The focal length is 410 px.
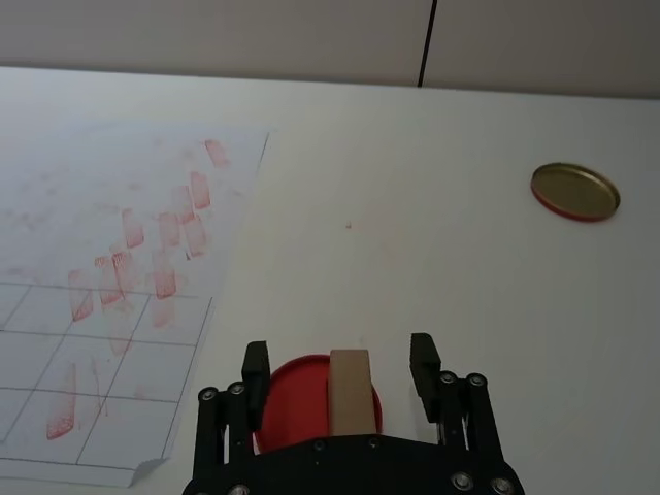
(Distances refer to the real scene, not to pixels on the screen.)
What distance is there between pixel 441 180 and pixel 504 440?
0.192 metres

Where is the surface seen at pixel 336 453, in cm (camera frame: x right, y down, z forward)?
(0.2, 5.6, 10.9)

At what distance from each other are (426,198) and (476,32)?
0.611ft

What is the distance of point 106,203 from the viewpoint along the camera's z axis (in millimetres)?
306

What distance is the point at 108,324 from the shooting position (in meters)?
0.246

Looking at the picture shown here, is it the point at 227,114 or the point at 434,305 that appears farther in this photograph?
the point at 227,114

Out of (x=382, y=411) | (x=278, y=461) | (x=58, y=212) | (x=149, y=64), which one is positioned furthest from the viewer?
(x=149, y=64)

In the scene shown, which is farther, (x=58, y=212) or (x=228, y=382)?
(x=58, y=212)

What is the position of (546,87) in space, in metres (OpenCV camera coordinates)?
(0.220, -0.163, 0.409)

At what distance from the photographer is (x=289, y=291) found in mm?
262

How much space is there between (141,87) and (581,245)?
0.420m

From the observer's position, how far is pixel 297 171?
12.93 inches

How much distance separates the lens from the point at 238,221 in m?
0.297

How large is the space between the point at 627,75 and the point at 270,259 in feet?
1.289

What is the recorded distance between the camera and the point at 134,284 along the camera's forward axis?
0.865ft

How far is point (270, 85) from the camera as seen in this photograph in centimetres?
40.9

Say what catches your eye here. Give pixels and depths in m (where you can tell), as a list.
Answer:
- stamp (350, 396)
- gold round lid (574, 190): 0.315 m

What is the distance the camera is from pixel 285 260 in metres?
0.277
